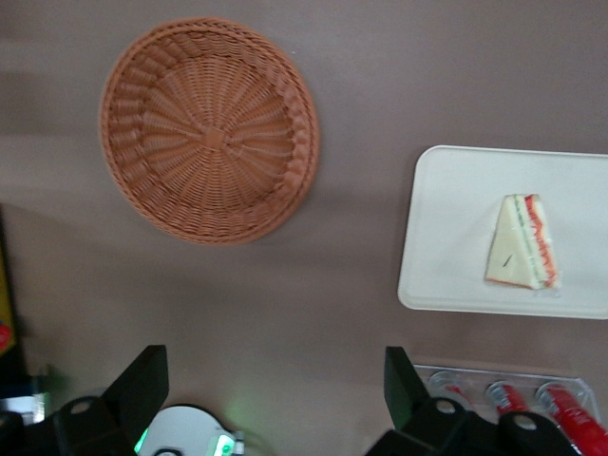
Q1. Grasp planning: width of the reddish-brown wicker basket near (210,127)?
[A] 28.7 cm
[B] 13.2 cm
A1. A

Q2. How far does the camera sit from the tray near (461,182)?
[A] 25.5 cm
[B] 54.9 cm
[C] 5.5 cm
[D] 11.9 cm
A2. B

